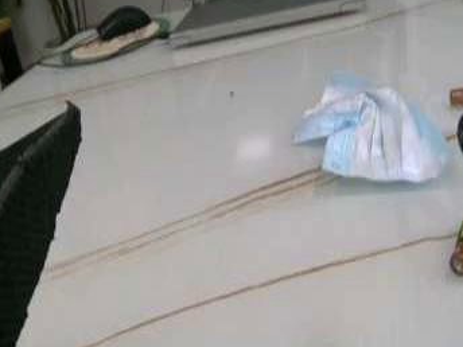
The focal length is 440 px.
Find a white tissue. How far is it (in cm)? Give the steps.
Position in the image: (382, 140)
Edge pixels: (306, 113), (447, 158)
Size in the image = √((447 - 306)² + (158 - 113)²) = 148 px
True size ≈ 12.8 cm
Distance from the camera = focal length · true size / size in the image = 440 · 12.8 / 148 = 38.1 cm
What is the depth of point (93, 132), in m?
0.510
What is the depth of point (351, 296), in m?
0.243
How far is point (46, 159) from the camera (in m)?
0.097
